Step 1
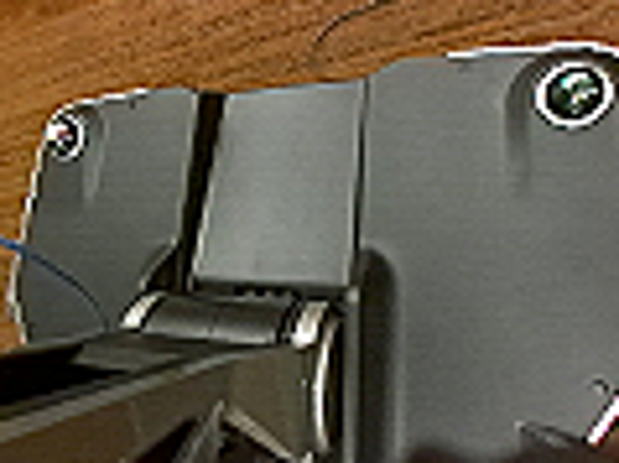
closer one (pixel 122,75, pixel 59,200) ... pixel 59,200
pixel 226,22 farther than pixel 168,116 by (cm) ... 29.2
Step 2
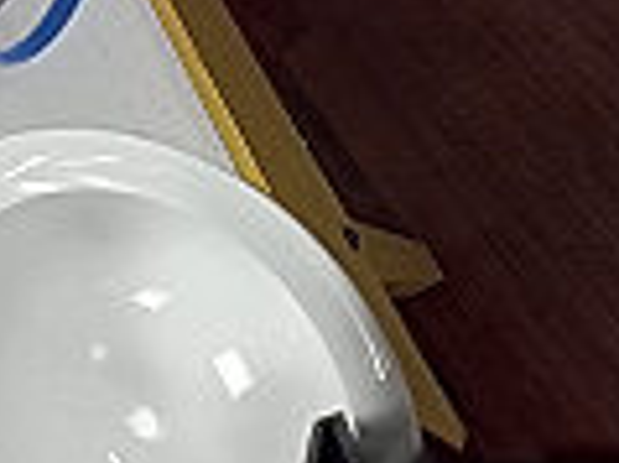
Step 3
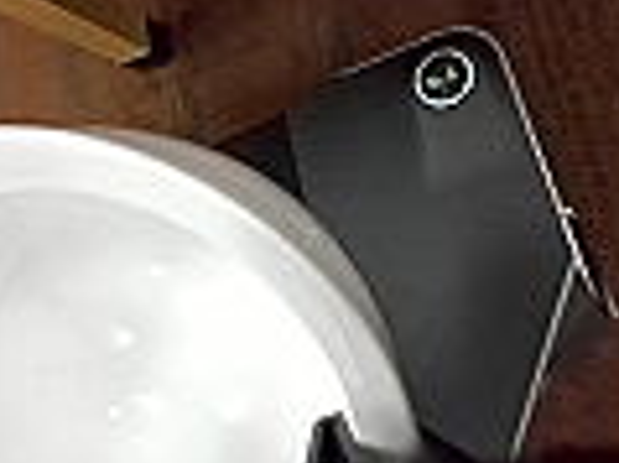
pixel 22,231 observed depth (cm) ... 14.1
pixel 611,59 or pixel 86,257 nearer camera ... pixel 86,257
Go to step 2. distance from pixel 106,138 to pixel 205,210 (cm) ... 3.4
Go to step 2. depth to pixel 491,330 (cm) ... 94.0
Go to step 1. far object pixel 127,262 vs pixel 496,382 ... pixel 127,262
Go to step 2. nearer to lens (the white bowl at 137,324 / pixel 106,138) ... pixel 106,138
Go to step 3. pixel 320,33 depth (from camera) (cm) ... 79.9
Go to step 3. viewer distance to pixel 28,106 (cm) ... 112.7
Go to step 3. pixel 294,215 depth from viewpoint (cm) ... 13.1
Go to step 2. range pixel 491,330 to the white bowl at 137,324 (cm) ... 90.1
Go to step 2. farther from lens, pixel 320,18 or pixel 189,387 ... pixel 320,18
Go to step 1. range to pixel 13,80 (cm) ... 93.0
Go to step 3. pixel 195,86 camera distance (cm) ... 90.7
